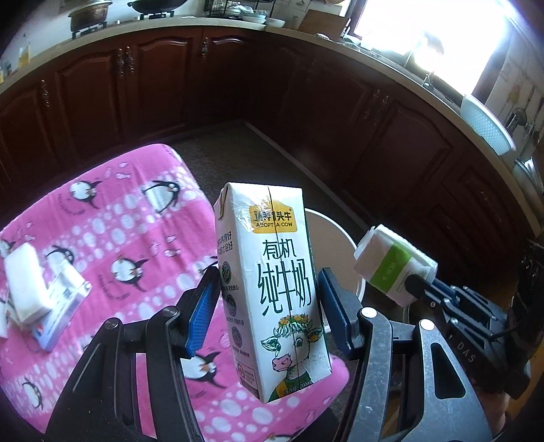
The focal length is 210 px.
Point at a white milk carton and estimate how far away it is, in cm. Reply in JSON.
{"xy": [272, 289], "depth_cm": 9.4}
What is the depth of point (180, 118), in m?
1.08
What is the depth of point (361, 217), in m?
1.07
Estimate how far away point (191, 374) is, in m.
0.17
